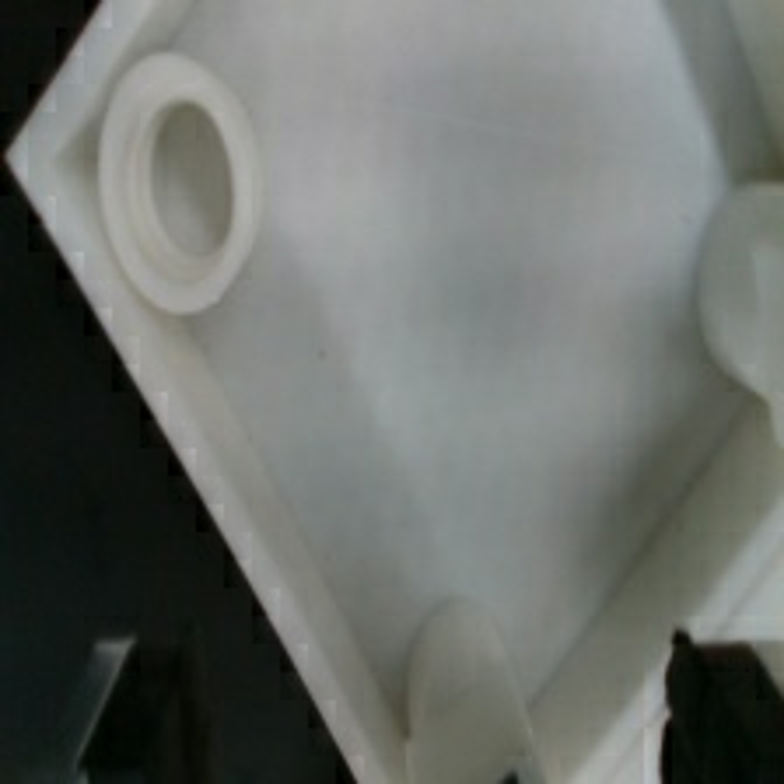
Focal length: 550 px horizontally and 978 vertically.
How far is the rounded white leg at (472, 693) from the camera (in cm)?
16.2
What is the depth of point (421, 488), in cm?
16.9
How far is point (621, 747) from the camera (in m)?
0.157
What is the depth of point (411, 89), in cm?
15.4
